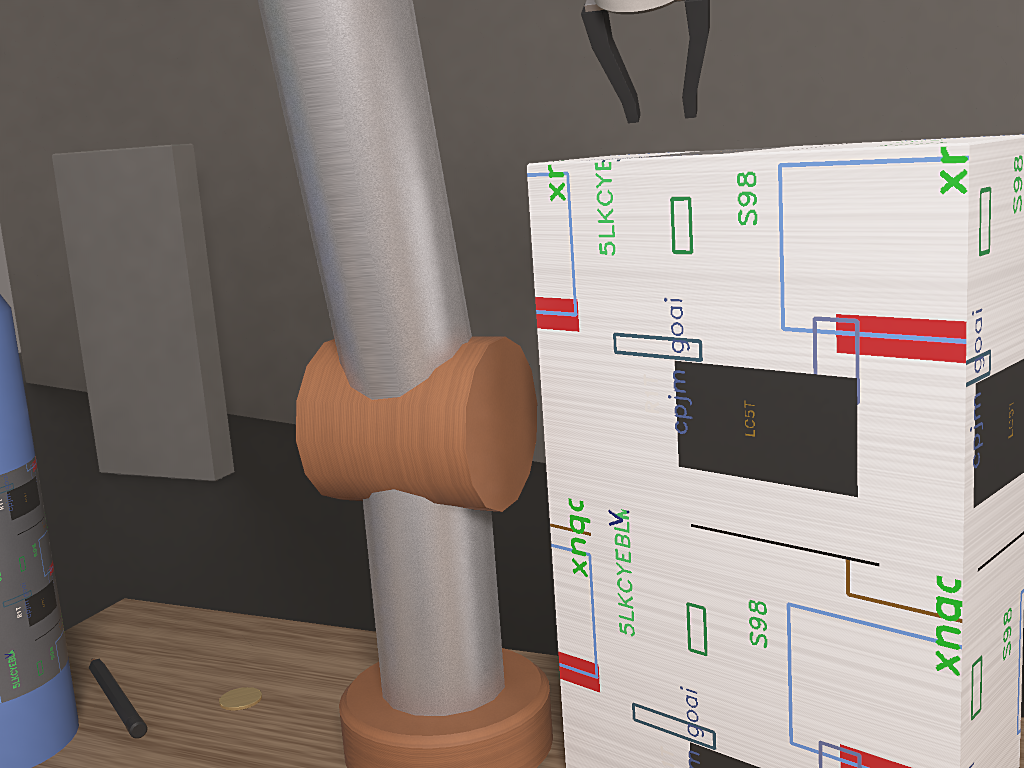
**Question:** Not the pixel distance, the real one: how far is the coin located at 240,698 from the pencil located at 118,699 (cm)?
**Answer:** 6.7 centimetres

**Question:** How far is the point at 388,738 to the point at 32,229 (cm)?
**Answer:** 488.3 centimetres

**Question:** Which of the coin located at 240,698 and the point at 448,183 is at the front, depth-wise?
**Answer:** The coin located at 240,698

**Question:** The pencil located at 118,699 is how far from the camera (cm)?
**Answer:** 64.2 centimetres

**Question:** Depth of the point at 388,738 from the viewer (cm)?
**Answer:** 53.1 centimetres

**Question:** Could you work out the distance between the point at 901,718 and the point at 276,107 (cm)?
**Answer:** 363.5 centimetres

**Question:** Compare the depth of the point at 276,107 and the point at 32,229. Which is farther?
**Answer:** The point at 32,229

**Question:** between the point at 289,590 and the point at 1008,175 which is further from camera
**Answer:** The point at 289,590

